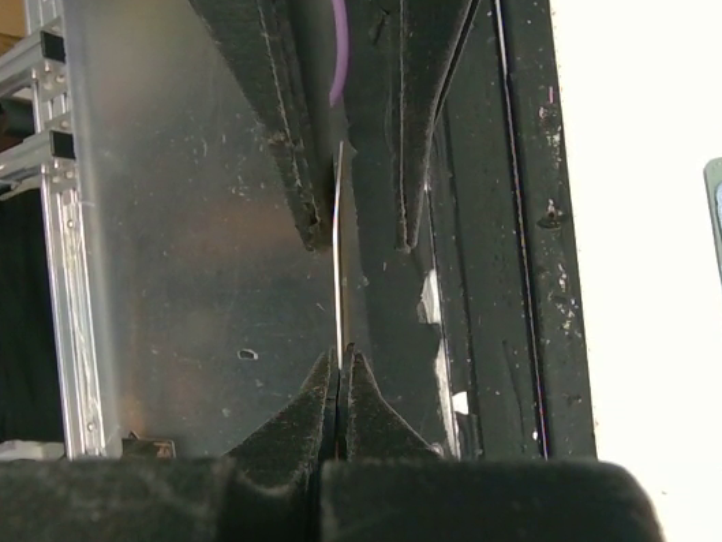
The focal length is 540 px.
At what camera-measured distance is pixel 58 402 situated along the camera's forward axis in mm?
891

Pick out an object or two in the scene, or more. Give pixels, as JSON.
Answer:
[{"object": "card", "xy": [337, 234]}]

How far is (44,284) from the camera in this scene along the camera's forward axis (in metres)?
0.892

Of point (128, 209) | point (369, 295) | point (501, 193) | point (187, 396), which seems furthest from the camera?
point (128, 209)

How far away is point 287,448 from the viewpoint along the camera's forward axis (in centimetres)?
8.0

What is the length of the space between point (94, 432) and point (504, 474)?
27.71 inches

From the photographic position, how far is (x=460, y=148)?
377 millimetres

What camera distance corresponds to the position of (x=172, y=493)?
0.032 metres

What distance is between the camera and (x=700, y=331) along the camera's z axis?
0.299m

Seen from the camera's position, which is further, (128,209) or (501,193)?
(128,209)

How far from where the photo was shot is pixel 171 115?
0.539m

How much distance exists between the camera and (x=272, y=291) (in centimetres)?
47.1

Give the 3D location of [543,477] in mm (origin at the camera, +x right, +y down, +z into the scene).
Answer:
(11, 13, 33)

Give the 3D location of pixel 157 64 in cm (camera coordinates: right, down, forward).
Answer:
(-20.6, -20.9, 54.9)

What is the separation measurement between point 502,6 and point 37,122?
1.938ft

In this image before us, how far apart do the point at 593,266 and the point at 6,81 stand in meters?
0.726

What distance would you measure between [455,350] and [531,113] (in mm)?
168

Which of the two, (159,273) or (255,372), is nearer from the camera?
(255,372)
